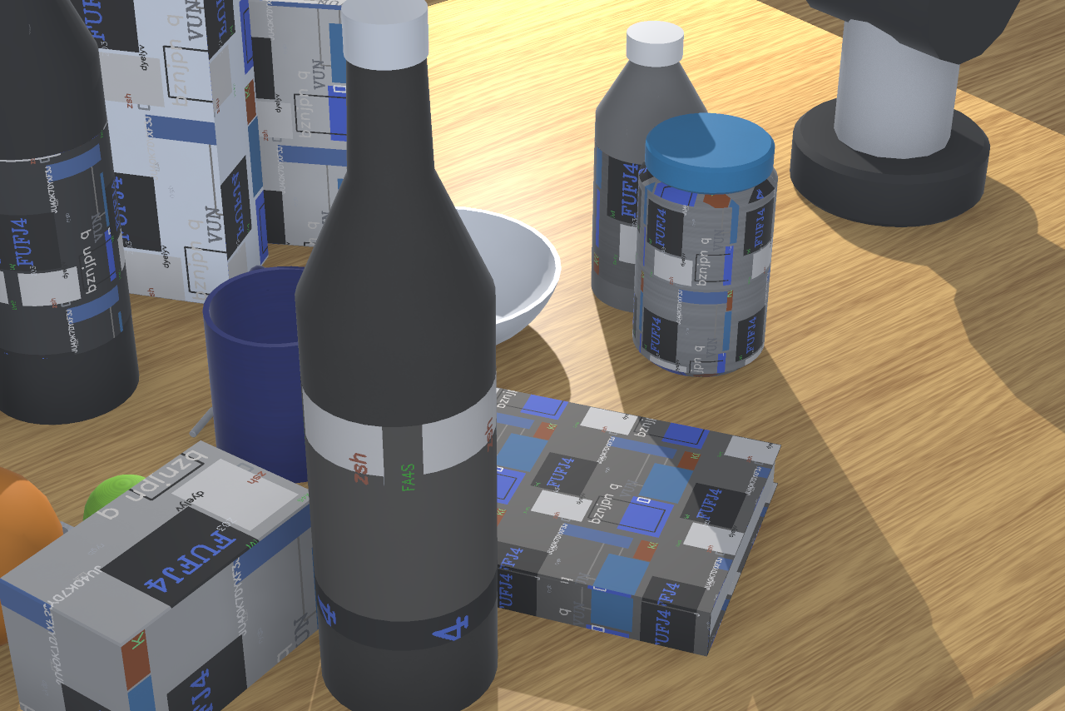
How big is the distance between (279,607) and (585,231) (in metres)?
0.403

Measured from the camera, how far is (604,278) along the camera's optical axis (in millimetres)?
1081

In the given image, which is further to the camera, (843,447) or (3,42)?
(843,447)

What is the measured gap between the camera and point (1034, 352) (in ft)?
3.440

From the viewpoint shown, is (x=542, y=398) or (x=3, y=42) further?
(x=542, y=398)

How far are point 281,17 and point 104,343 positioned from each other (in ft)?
0.697

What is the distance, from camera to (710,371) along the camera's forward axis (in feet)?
3.339

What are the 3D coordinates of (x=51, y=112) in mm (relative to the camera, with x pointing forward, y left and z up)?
(899, 222, 112)

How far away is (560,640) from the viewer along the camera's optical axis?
852 mm

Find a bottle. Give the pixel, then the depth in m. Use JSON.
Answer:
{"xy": [398, 399], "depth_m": 0.719}

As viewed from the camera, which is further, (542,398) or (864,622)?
(542,398)

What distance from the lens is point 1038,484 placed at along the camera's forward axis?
949 millimetres

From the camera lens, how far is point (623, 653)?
0.845 m

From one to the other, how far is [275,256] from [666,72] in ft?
0.858

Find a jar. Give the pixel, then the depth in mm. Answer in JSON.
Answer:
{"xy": [704, 244], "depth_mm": 976}

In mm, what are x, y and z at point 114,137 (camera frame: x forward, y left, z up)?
(1040, 223, 116)

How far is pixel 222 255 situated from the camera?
3.491ft

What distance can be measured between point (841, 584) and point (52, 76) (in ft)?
1.406

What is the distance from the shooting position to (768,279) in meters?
1.015
